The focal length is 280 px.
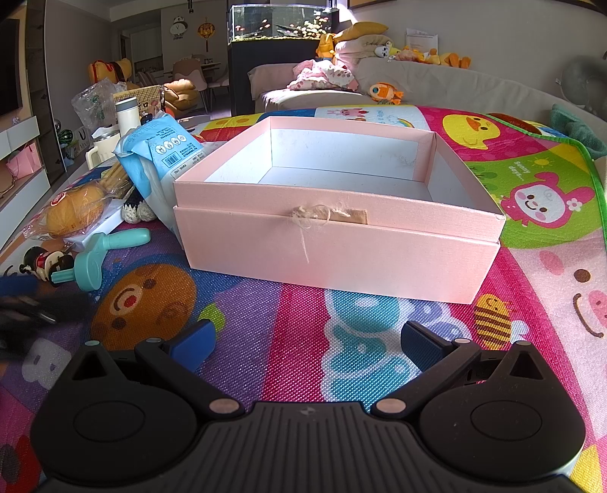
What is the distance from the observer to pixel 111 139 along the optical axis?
577 mm

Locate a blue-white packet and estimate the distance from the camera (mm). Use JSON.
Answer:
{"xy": [159, 151], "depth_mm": 188}

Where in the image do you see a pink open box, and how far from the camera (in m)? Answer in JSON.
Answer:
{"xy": [341, 242], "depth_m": 0.152}

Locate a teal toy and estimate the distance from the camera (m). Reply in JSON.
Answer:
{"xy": [89, 269], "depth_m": 0.155}

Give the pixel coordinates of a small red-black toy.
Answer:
[45, 261]

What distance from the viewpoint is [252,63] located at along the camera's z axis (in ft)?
5.97

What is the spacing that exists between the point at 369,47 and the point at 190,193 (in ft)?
6.32

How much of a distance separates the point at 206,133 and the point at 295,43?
2.04 m

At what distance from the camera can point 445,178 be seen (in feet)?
0.76

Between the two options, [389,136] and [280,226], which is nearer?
[280,226]

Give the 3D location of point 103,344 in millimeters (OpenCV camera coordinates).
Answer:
(-126, 54, 135)

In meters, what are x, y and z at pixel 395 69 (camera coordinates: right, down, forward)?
(0.491, -1.044, 1.274)

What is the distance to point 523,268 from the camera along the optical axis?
0.19 meters

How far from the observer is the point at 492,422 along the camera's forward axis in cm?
4.3

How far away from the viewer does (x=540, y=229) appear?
226 millimetres

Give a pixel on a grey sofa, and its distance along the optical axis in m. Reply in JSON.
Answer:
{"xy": [436, 83], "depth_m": 1.043}

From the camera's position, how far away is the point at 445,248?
141 millimetres

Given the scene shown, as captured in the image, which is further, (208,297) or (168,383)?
(208,297)

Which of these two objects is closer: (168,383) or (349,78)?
(168,383)

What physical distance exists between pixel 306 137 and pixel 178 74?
3.63 m

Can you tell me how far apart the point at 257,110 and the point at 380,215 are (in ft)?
6.63

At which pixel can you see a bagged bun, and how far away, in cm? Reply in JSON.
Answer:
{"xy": [76, 212], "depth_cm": 19.0}

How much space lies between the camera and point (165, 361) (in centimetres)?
7.1
